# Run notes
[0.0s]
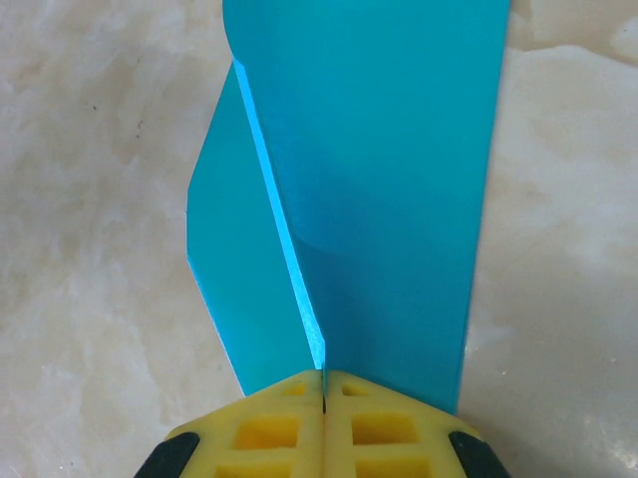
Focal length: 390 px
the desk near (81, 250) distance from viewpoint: 16 centimeters
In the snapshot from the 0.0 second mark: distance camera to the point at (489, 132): 11 centimeters
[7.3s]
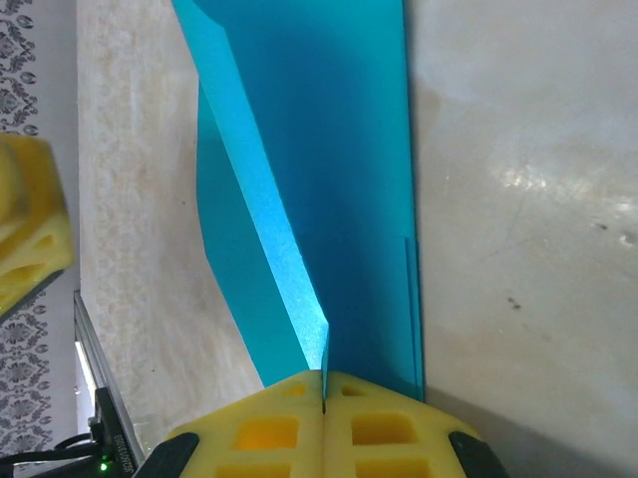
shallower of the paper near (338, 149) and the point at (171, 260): the paper near (338, 149)
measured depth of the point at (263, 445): 7 centimeters
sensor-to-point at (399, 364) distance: 8 centimeters
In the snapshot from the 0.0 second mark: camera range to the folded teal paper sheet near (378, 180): 11 centimeters
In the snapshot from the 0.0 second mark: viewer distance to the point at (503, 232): 10 centimeters
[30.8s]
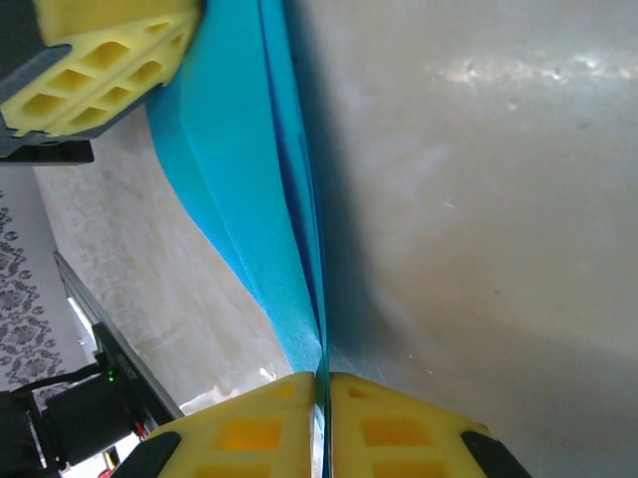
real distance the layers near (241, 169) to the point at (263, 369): 8 centimeters
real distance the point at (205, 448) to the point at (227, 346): 11 centimeters
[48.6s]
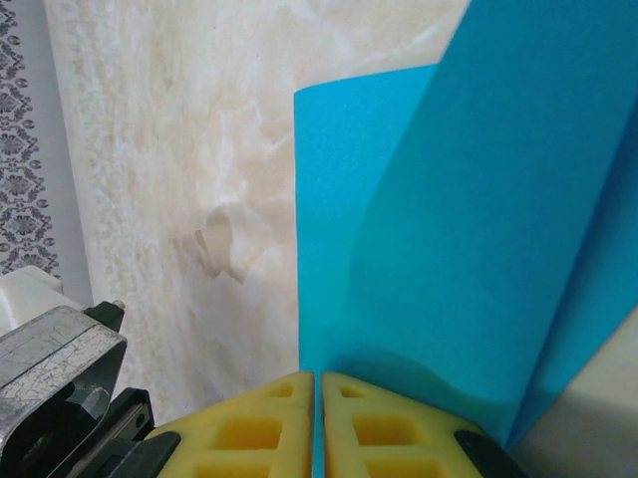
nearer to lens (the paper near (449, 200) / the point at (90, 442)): the paper near (449, 200)
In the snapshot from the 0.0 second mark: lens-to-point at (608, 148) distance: 9 centimeters
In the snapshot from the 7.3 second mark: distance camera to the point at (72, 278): 54 centimeters
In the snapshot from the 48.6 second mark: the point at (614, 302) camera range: 5 centimeters
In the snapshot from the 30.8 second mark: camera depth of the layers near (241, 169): 10 centimeters
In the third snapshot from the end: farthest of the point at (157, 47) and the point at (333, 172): the point at (157, 47)
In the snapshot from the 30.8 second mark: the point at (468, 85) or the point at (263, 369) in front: the point at (468, 85)
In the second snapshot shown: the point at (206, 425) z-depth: 7 centimeters
